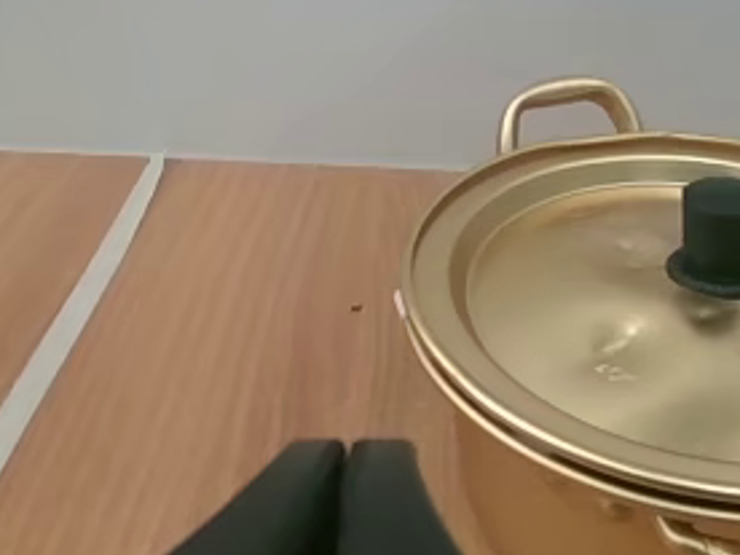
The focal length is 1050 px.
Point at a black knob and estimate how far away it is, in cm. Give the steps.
Position in the image: (725, 237)
Opposite edges: (718, 175), (718, 296)
Apparent span = 296 - 175 = 121 px
Actual span: about 3.2 cm
Distance from the camera = focal length * actual span / apparent span = 1050 * 3.2 / 121 = 27.8 cm
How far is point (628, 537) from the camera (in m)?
0.241
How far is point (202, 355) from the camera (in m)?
0.372
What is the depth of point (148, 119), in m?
0.492
